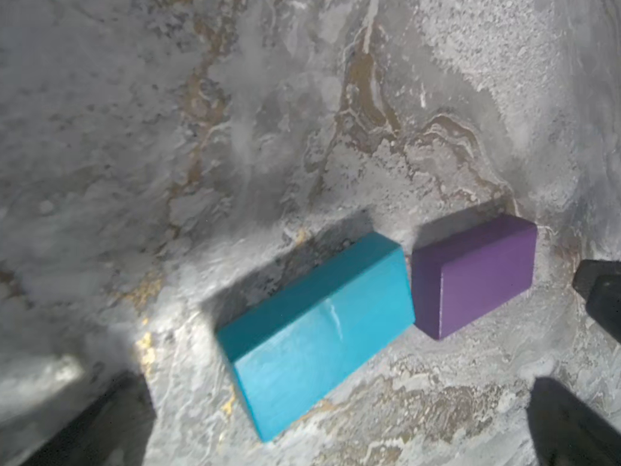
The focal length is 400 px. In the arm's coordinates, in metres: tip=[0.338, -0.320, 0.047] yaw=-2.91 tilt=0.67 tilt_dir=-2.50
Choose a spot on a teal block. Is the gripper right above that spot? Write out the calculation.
Teal block: at (306, 338)
Spot straight below the gripper: (298, 359)
Error right in the image: about 0.002 m
Error up in the image: about 0.006 m
Image right, in the arm's axes = (cos(yaw), sin(yaw)) = (cos(-2.91), sin(-2.91)) = (-0.973, -0.230)
Image up, in the arm's axes = (-sin(yaw), cos(yaw)) = (0.230, -0.973)
Move = error right * image right + error up * image up = 0.002 * (-0.973, -0.230) + 0.006 * (0.230, -0.973) = (-0.001, -0.006) m
New position = tip + move = (0.338, -0.320) + (-0.001, -0.006) = (0.337, -0.326) m
Length of the move = sqrt((-0.001)^2 + (-0.006)^2) = 0.006 m
Lined up (within 0.02 m)? 0.006 < 0.02, so yes
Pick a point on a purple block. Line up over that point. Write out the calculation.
Purple block: at (473, 271)
Spot straight below the gripper: (298, 359)
Error right in the image: about 0.074 m
Error up in the image: about 0.005 m
Image right, in the arm's axes = (cos(yaw), sin(yaw)) = (cos(-2.91), sin(-2.91)) = (-0.973, -0.230)
Image up, in the arm's axes = (-sin(yaw), cos(yaw)) = (0.230, -0.973)
Move = error right * image right + error up * image up = 0.074 * (-0.973, -0.230) + 0.005 * (0.230, -0.973) = (-0.071, -0.022) m
New position = tip + move = (0.338, -0.320) + (-0.071, -0.022) = (0.267, -0.342) m
Length of the move = sqrt((-0.071)^2 + (-0.022)^2) = 0.074 m
Lined up before the move (within 0.02 m)? 0.074 >= 0.02, so no
